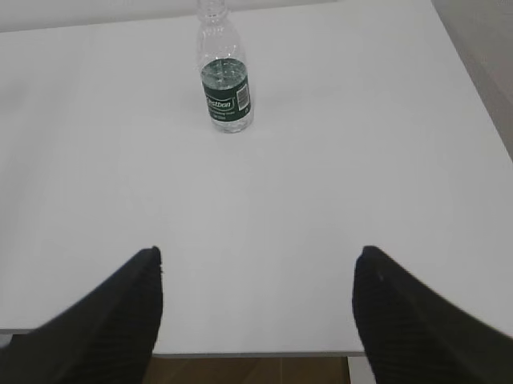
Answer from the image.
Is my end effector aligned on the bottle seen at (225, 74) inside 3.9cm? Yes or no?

yes

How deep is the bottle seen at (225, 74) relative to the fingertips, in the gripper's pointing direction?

36.5cm forward.

